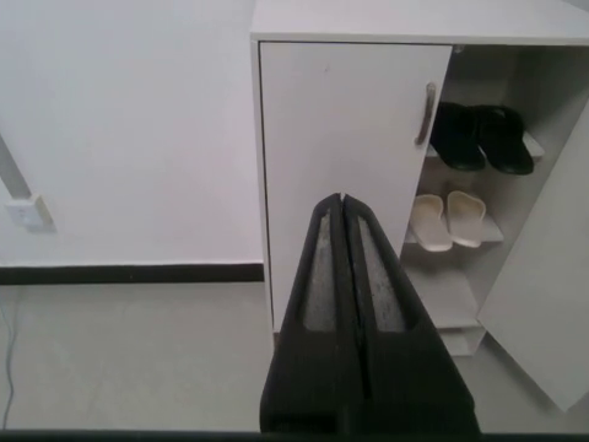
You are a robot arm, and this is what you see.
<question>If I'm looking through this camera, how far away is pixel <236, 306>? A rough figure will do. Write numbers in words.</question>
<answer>One hundred centimetres</answer>
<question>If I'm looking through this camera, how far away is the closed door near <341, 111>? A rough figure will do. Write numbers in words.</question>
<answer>Forty-nine centimetres</answer>
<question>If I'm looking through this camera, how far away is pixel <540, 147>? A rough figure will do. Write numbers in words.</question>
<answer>Sixty-three centimetres</answer>
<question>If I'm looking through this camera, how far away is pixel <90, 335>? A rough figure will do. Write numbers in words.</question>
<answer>Ninety-four centimetres</answer>
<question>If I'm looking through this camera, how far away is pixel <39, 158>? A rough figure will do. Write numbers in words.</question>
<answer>Eighty-one centimetres</answer>
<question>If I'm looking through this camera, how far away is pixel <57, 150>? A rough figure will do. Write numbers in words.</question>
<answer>Eighty centimetres</answer>
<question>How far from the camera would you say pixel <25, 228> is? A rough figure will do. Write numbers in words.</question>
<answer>Ninety-two centimetres</answer>
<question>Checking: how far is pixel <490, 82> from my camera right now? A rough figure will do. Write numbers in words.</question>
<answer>Seventy-three centimetres</answer>
